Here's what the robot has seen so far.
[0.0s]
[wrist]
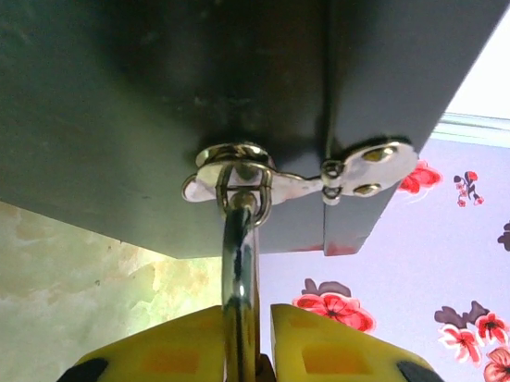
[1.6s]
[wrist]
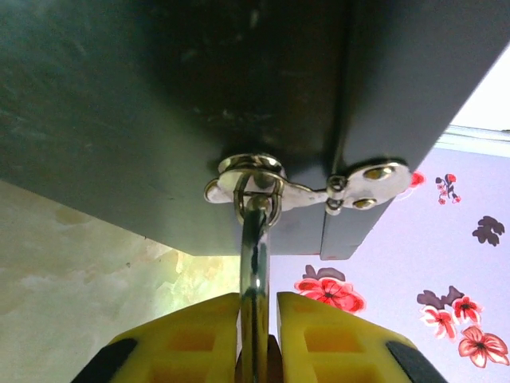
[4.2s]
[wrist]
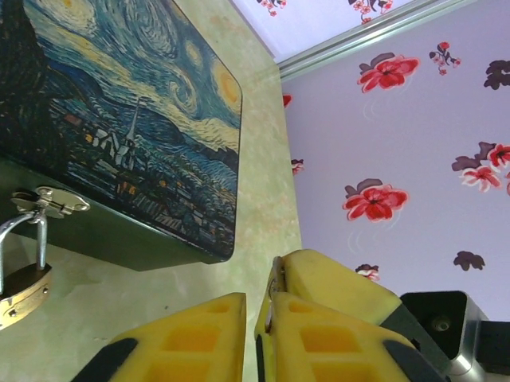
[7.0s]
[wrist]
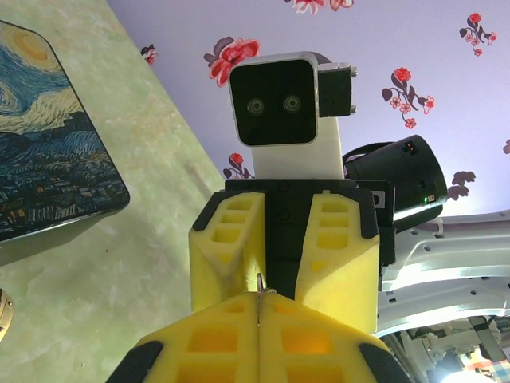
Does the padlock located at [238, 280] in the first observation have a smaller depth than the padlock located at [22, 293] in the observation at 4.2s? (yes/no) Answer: Yes
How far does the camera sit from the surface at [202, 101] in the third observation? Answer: 23.8 cm
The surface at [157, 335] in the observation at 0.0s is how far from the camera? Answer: 7.3 cm
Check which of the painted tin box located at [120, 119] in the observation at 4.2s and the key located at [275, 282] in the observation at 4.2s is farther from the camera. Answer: The painted tin box
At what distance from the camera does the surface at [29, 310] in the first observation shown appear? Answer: 15.1 cm
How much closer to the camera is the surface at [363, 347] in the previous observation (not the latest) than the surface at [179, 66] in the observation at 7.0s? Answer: 60.7 cm
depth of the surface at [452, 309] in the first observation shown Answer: 54.1 cm
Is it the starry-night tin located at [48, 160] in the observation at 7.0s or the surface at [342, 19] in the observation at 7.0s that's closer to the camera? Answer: The starry-night tin located at [48, 160] in the observation at 7.0s
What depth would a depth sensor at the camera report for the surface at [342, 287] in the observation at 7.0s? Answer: 9.8 cm
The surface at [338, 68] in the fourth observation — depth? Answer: 14.3 cm
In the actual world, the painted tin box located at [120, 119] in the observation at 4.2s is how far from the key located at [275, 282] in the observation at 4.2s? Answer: 11.6 cm
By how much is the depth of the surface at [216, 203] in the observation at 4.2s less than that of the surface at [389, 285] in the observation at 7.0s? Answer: 6.9 cm
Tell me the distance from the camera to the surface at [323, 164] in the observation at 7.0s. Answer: 16.9 cm
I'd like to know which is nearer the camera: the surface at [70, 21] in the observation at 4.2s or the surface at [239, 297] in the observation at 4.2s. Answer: The surface at [239, 297] in the observation at 4.2s
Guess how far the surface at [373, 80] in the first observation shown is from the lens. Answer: 5.1 cm
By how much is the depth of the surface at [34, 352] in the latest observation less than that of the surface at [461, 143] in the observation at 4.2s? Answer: 32.1 cm
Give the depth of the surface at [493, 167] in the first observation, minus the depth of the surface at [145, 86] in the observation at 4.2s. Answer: 44.4 cm
